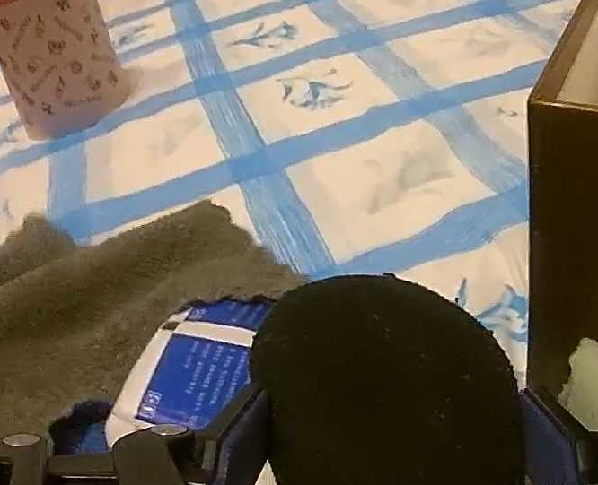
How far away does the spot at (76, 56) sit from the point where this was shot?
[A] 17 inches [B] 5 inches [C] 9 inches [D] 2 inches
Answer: [A] 17 inches
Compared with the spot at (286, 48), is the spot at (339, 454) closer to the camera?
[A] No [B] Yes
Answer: [B] Yes
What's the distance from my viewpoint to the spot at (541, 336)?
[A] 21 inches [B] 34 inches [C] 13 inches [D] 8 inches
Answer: [D] 8 inches
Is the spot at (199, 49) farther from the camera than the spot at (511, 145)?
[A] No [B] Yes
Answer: [B] Yes
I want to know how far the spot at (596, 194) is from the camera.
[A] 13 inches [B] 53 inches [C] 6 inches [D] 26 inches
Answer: [C] 6 inches
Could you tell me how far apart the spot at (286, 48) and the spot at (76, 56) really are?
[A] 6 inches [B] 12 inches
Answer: [A] 6 inches
